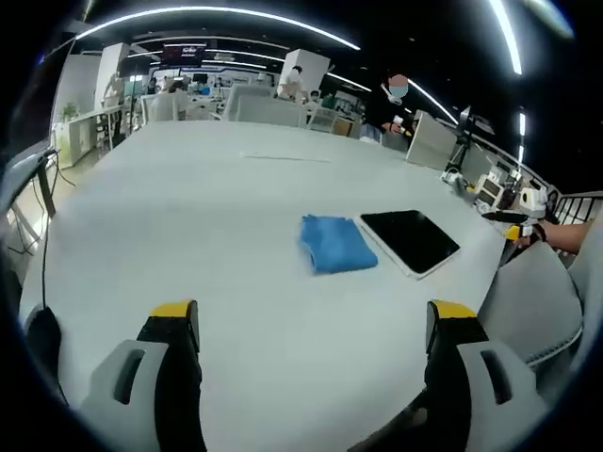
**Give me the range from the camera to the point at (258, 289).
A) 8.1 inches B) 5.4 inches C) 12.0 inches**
A

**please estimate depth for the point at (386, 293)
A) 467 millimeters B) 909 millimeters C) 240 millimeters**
C

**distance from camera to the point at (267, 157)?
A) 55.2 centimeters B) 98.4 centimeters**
A

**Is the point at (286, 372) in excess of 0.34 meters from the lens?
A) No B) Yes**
A

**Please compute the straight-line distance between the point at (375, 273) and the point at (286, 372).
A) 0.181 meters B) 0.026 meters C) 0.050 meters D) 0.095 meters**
A

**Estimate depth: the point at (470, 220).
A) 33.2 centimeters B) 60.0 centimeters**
B

